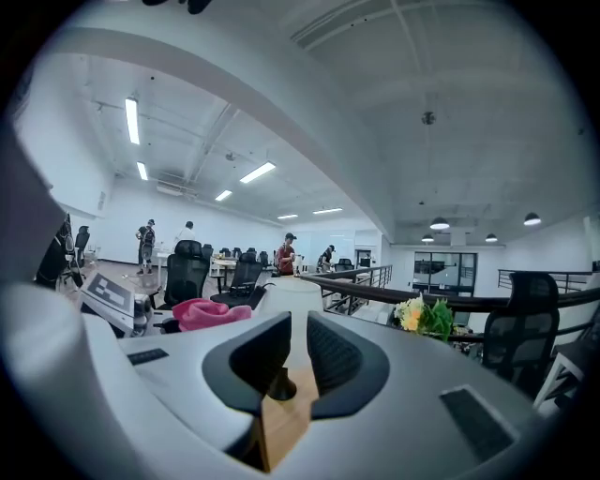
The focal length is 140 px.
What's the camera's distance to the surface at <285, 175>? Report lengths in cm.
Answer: 408.1cm.
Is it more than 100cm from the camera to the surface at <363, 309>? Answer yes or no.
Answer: Yes.
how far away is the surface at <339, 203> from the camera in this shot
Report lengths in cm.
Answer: 529.1cm.
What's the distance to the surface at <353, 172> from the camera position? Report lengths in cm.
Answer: 177.8cm.
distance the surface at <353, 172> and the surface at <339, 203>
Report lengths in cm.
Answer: 363.4cm.
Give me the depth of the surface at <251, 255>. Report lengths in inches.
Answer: 87.1in.
